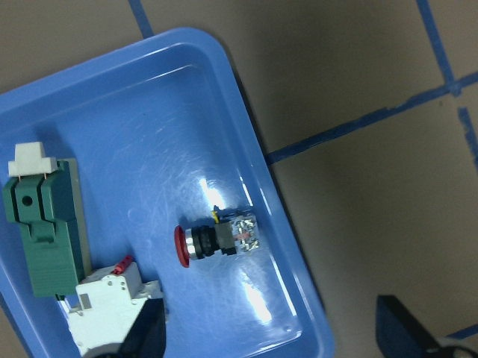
**Question:** In the wrist camera, up or down from the end effector centerline, how far is the blue tray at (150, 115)?
**Answer:** up by 9.6 centimeters

**Question:** Should you shift left or right to be lined up with the blue tray?
**Answer:** left

